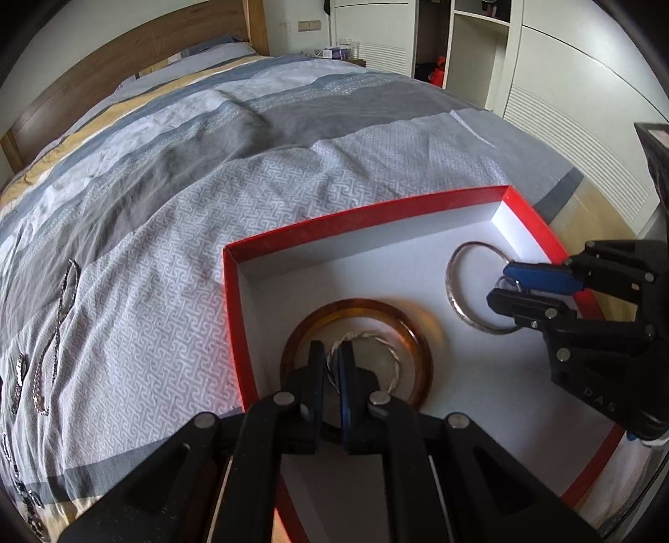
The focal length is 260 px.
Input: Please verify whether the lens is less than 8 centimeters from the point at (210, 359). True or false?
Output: false
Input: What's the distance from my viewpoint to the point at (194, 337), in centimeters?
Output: 13 centimeters
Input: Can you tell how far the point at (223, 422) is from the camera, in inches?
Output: 3 inches
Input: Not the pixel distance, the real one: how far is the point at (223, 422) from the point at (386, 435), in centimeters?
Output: 5 centimeters
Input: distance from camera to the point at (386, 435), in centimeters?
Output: 7 centimeters
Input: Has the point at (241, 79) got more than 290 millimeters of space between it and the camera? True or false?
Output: true
